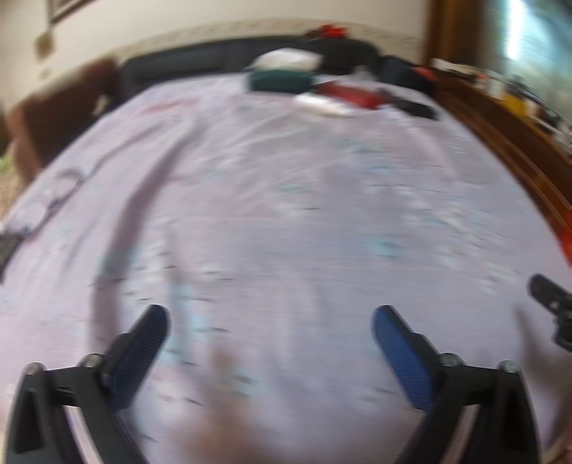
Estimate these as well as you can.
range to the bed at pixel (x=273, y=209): 23 centimetres
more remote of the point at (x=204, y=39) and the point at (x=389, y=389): the point at (x=204, y=39)
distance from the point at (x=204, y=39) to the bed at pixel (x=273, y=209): 181 centimetres
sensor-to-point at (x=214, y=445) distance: 9 centimetres
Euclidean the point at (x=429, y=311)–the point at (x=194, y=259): 18 centimetres
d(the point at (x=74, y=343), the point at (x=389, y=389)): 22 centimetres
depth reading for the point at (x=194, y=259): 18 centimetres
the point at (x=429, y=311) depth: 16 centimetres
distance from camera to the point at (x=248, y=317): 15 centimetres
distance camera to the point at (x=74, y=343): 12 centimetres
